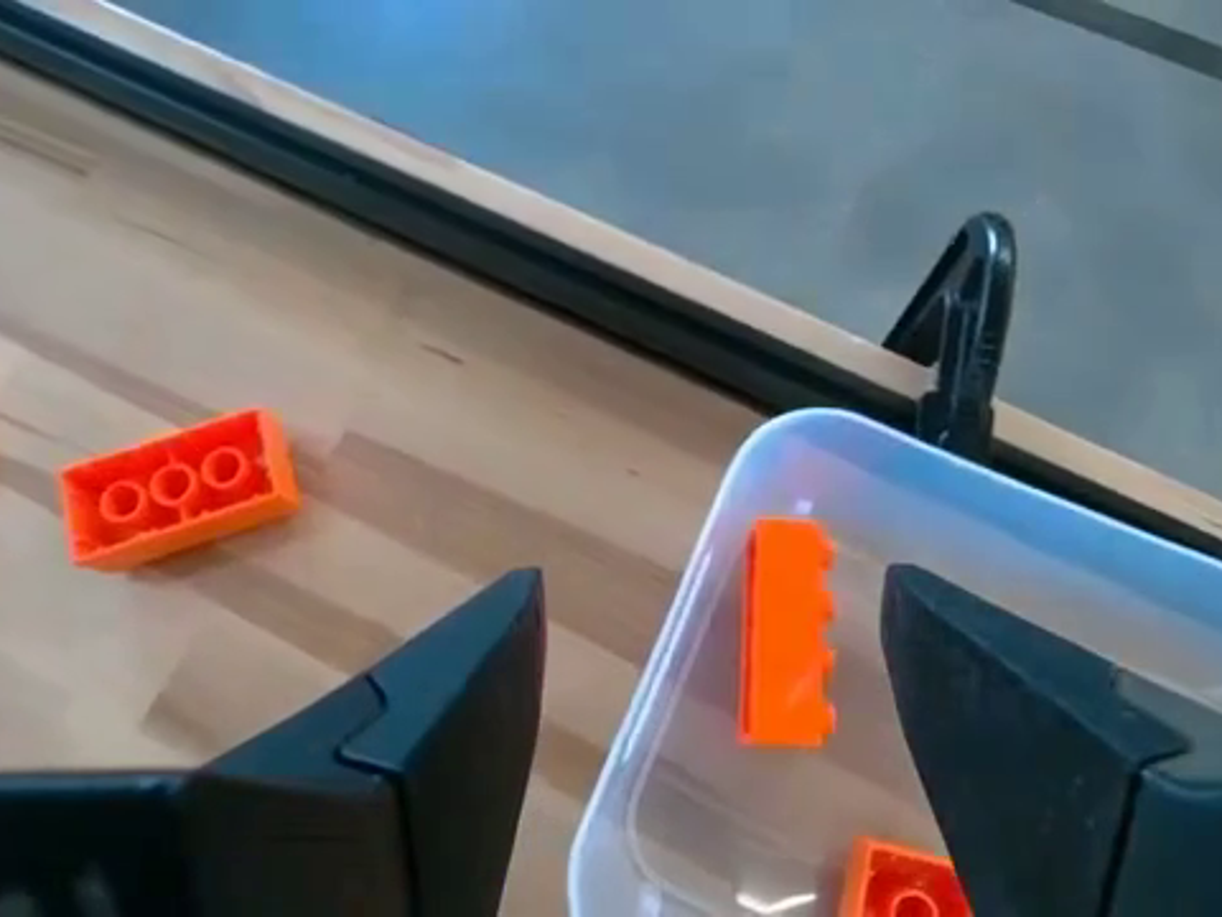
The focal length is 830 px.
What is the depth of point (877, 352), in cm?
29.3
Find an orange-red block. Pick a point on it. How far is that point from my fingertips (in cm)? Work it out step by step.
Where the fingertips would meet: pixel (724, 601), depth ≈ 10.9 cm
Orange-red block: pixel (197, 485), depth ≈ 25.7 cm
Ahead = object depth - fingertip depth = 25.7 - 10.9 = 14.8 cm
Right of the fingertips ≈ -15.1 cm
Down from the fingertips ≈ -1.1 cm
Total distance = sqrt(ahead^2 + right^2 + down^2) = sqrt(14.8^2 + (-15.1)^2 + (-1.1)^2) = 21.2 cm
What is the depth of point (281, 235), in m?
0.31
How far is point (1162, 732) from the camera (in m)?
0.06
